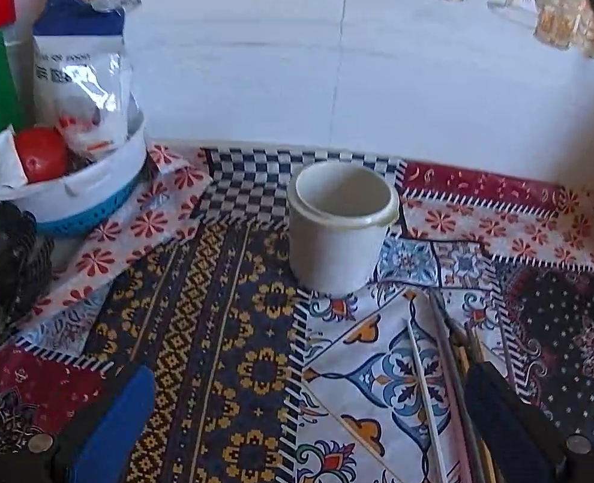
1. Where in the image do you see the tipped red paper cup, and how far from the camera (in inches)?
This image doesn't seem to have a tipped red paper cup in it.
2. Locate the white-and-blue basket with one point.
x=81, y=180
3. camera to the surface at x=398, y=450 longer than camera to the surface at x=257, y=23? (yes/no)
No.
